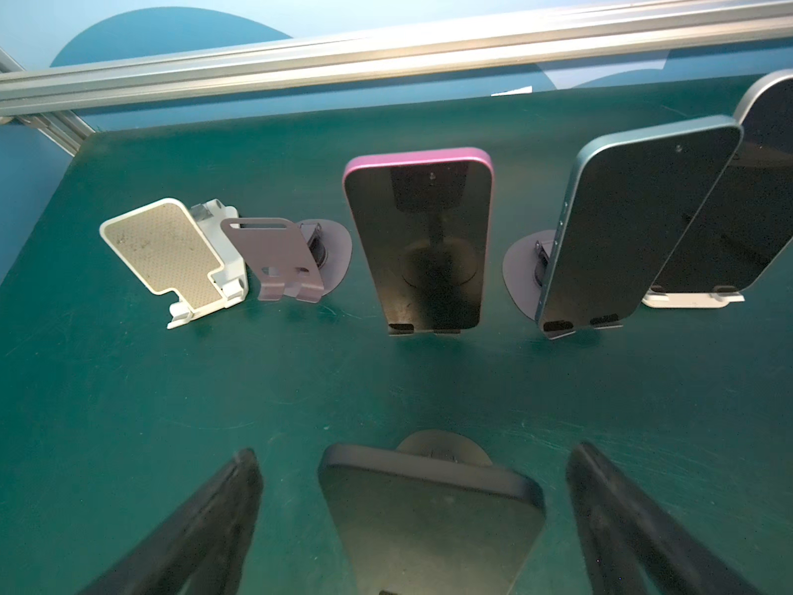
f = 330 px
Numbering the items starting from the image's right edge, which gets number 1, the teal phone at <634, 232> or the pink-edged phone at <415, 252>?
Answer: the teal phone
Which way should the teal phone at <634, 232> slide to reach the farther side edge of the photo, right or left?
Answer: left
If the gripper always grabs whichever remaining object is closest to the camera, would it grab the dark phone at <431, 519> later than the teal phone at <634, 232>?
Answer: no
